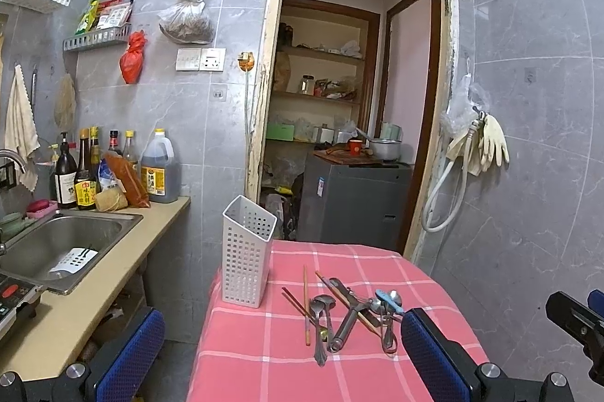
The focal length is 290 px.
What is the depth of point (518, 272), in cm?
66.9
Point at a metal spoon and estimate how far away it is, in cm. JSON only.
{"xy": [317, 306], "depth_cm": 49.5}
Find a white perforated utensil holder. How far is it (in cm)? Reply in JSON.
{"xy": [250, 245], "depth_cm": 44.8}
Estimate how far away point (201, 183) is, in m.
0.999
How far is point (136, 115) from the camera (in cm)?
88.1
